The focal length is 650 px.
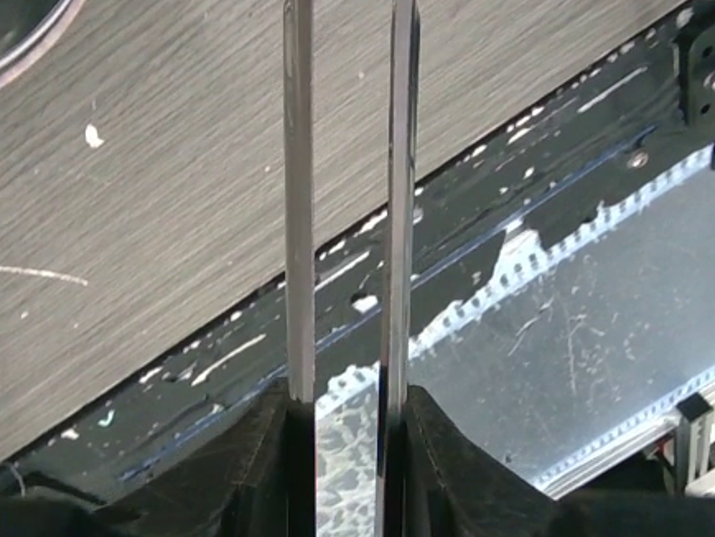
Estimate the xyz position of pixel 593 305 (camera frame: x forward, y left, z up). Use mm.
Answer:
(476, -174, -28)

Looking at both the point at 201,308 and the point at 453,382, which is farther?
the point at 453,382

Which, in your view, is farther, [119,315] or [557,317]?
[557,317]

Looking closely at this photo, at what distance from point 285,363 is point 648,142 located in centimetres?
24.5

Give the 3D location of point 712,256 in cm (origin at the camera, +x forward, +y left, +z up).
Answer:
(50.2, -27.5, 0.9)

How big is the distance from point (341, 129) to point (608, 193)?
0.621ft

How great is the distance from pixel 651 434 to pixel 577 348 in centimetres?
30.7

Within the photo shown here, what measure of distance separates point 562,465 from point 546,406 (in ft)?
0.526

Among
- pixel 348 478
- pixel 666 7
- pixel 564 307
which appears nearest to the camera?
pixel 666 7

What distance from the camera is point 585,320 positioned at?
0.486m

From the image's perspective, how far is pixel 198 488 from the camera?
0.268ft

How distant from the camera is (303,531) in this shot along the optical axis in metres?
0.120

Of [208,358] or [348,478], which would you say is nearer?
[208,358]

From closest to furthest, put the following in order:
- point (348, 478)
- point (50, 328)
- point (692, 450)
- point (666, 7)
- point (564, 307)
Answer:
point (50, 328) → point (666, 7) → point (564, 307) → point (348, 478) → point (692, 450)

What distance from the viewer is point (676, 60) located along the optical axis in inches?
13.53

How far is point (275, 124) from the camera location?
10.72 inches

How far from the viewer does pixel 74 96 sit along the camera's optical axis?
231mm

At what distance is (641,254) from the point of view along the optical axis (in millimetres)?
456

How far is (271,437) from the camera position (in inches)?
4.12

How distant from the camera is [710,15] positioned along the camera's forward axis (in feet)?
1.076

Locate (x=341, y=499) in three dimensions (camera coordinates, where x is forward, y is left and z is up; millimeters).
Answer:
(523, 13, -192)

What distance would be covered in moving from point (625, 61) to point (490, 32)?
0.089m
